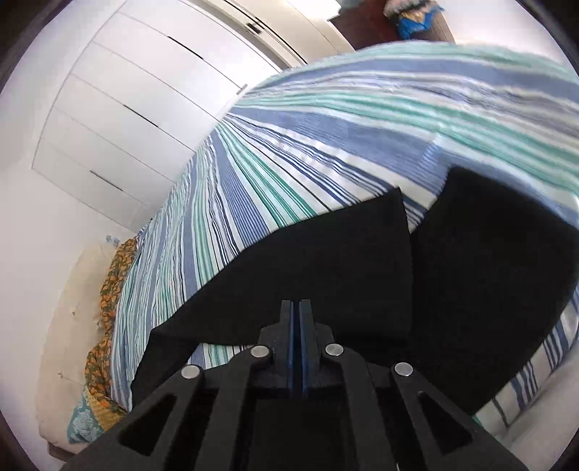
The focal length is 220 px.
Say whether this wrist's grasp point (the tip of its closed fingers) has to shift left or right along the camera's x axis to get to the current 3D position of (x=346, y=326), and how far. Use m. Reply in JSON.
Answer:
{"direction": "right", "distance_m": 0.040}

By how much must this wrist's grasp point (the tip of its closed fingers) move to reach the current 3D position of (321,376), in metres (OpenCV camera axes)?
(0.009, 0.007, -0.061)

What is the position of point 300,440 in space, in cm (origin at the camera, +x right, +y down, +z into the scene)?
(0.7, 14.7, 12.5)

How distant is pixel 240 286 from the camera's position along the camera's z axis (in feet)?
0.909

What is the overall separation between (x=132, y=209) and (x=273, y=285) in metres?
2.588

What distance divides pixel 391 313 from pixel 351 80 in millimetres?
428

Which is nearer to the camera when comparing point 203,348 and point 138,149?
point 203,348

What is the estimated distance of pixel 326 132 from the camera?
0.311 m

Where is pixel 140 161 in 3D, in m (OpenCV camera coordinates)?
(-1.575, -0.920, 1.794)

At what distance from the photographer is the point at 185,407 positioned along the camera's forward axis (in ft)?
0.160

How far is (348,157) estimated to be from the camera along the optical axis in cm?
25.2

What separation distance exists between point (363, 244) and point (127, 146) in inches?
98.74

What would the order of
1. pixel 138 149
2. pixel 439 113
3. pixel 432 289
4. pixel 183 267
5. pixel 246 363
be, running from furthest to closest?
pixel 138 149, pixel 183 267, pixel 439 113, pixel 432 289, pixel 246 363

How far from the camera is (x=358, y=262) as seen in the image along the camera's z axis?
0.587ft

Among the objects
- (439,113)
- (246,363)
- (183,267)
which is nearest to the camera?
(246,363)

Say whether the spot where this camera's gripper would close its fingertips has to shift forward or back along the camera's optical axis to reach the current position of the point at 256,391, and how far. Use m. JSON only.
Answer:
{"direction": "back", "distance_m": 0.064}

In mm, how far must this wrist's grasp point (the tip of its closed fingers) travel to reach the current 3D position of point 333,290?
62

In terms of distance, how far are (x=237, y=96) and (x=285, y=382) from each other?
2389mm

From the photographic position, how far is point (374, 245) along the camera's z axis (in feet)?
0.575

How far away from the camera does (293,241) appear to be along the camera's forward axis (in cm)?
25.0

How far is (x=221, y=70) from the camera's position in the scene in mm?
1557

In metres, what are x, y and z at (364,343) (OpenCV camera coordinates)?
(0.052, 0.066, 0.142)

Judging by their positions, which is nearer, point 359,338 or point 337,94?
point 359,338

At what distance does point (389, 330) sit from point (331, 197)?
0.527 ft

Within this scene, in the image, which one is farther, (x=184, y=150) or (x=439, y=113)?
(x=184, y=150)

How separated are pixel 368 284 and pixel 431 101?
0.766 ft

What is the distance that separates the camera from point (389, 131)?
21.8cm
